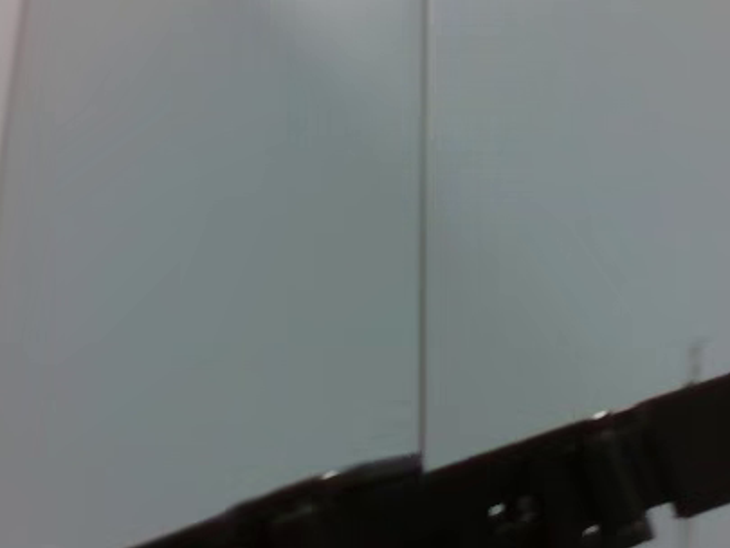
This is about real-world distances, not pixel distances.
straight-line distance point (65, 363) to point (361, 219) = 250 mm
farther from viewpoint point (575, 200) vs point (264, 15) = point (264, 15)
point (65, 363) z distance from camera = 758 mm
